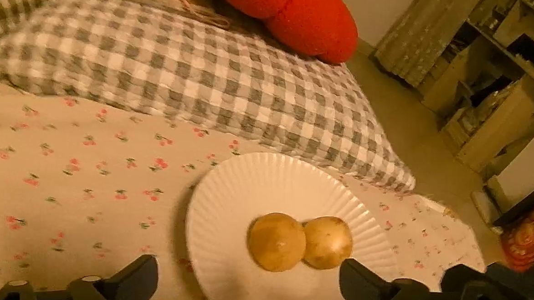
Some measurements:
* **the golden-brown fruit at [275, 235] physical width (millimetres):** 49
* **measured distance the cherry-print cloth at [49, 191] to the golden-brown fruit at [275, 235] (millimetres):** 201
